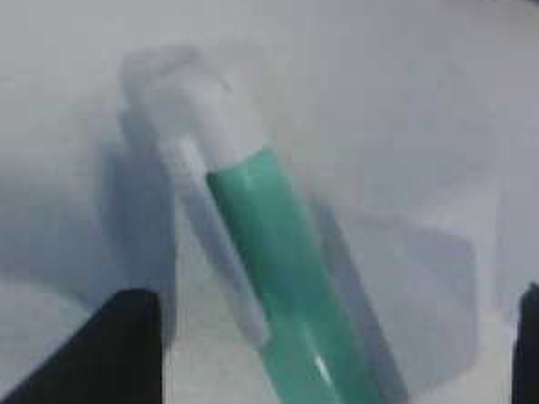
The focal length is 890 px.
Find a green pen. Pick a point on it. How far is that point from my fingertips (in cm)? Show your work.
Where the fingertips would meet: at (339, 354), depth: about 12.0 cm
Green pen: at (221, 157), depth: about 11.4 cm
Forward = object depth - fingertip depth = 11.4 - 12.0 = -0.6 cm
Right of the fingertips: about -1.5 cm
Down from the fingertips: about -2.7 cm
Straight-line distance = sqrt(forward^2 + right^2 + down^2) = sqrt((-0.6)^2 + (-1.5)^2 + (-2.7)^2) = 3.1 cm
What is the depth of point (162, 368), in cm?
12.2
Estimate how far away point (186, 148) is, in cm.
11.8
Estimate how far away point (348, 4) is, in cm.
12.1
